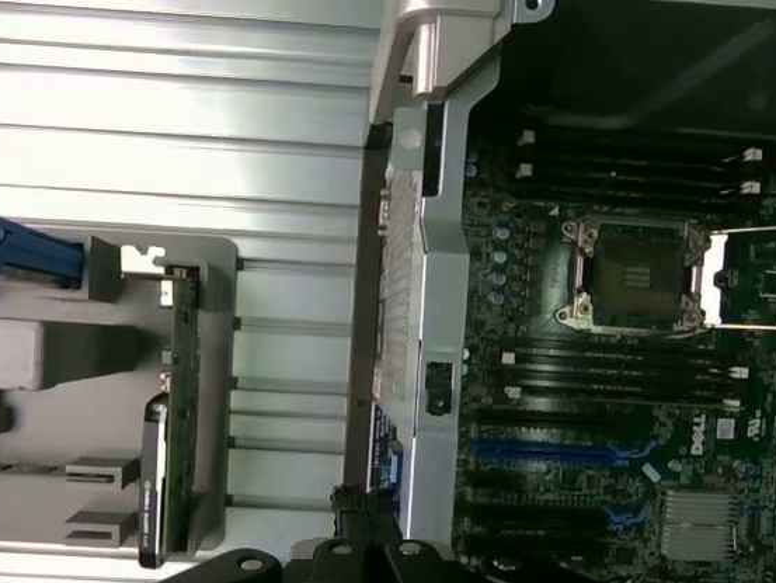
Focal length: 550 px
* **width of the silvery heatsink at (698, 524) in scene:** 4 centimeters
* **viewer distance to the brand name DELL at (698, 439):** 36 centimeters
